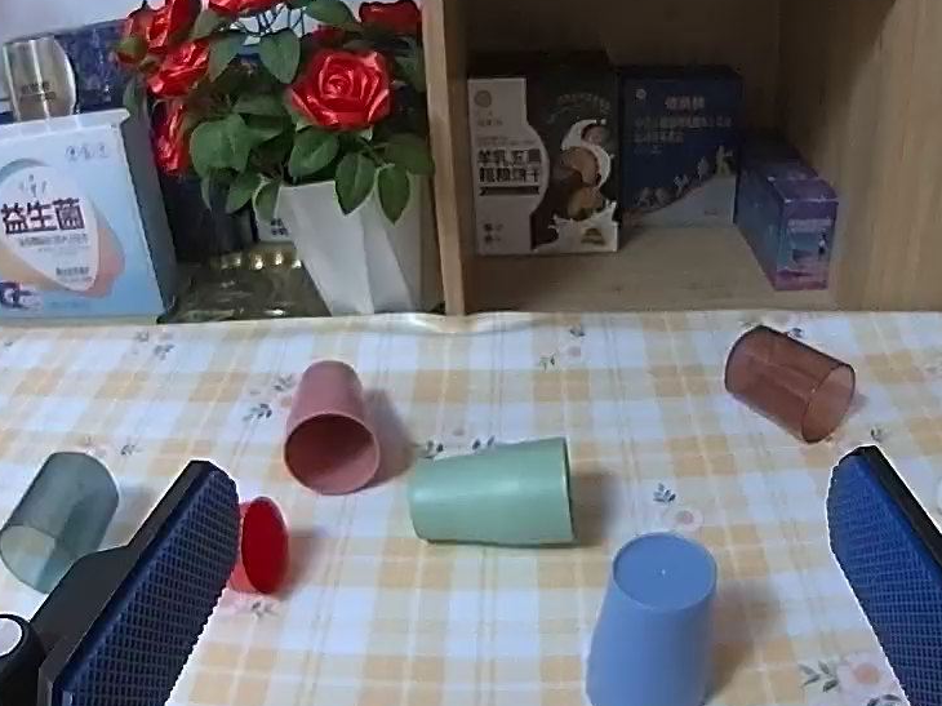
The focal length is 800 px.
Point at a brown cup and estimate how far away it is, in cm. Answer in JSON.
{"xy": [789, 387], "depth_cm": 59.3}
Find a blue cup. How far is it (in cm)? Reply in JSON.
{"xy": [653, 633], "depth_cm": 34.9}
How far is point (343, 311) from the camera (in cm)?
79.9
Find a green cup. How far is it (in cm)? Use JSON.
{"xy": [496, 494], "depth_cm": 48.9}
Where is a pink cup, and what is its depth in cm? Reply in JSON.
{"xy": [334, 426], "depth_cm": 59.2}
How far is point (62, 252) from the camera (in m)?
0.820
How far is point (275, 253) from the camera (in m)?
0.980
